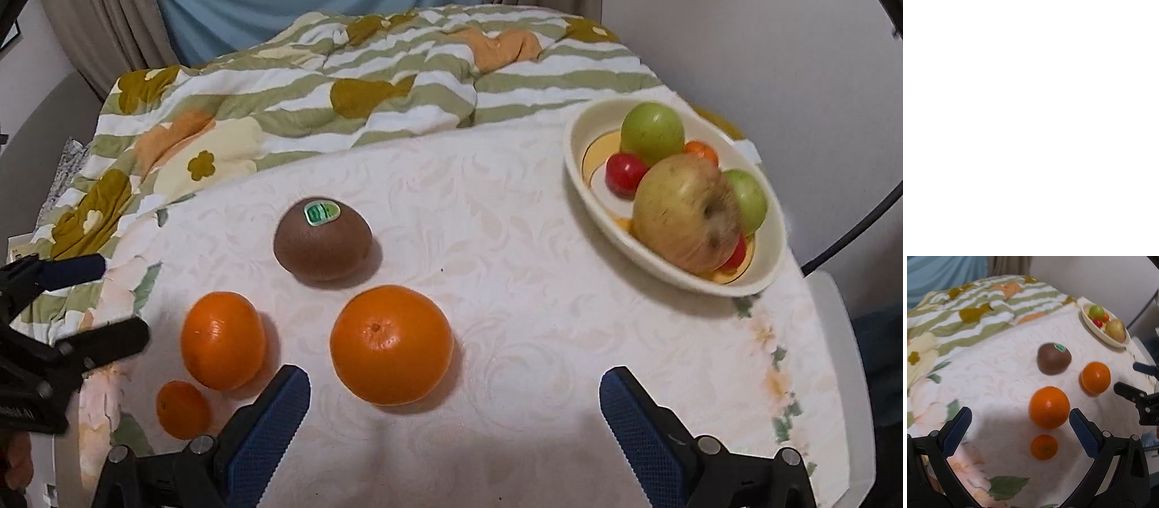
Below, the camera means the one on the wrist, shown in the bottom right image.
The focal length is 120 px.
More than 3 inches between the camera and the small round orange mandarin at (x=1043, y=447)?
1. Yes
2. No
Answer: 1. Yes
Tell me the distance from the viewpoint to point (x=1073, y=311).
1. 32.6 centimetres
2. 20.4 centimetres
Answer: 1. 32.6 centimetres
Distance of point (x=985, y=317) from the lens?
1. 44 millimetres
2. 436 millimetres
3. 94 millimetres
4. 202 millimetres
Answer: 2. 436 millimetres
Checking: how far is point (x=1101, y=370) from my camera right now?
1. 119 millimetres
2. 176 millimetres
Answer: 2. 176 millimetres
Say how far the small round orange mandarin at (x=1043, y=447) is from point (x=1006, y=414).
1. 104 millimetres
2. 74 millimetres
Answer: 2. 74 millimetres
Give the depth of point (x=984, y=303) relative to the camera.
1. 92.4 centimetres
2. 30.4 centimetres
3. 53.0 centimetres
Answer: 3. 53.0 centimetres
